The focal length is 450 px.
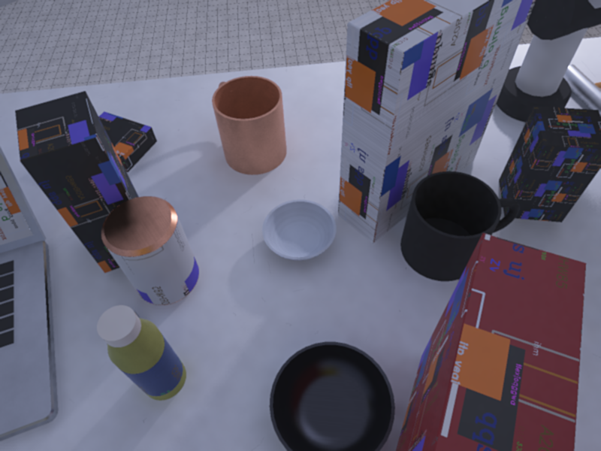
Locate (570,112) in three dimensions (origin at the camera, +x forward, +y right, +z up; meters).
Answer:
(0.494, 0.296, 0.124)

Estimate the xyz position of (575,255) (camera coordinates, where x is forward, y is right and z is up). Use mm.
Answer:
(530, 323, -36)

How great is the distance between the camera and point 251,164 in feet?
2.00

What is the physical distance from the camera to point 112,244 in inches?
16.85

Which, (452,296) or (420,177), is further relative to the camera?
(420,177)

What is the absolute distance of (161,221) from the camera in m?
0.44

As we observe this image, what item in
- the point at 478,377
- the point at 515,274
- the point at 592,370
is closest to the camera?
the point at 478,377

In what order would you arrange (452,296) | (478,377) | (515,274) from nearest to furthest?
(478,377), (515,274), (452,296)

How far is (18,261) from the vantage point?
1.768ft

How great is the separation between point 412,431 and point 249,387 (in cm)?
18.1

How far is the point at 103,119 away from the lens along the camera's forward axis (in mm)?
661

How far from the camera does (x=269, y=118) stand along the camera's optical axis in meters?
0.56

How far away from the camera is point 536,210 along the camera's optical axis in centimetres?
54.6

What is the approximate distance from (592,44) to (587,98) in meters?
0.18

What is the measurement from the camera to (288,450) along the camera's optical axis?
15.21 inches

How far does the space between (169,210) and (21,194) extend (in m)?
0.22

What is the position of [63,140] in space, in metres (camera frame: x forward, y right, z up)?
(0.399, -0.210, 0.075)

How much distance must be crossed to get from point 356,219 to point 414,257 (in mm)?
83

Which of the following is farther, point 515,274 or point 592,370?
point 592,370

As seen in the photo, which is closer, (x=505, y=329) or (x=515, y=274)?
(x=505, y=329)

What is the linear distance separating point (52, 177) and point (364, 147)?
0.965 ft

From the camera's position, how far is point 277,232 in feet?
1.82

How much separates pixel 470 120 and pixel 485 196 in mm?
94
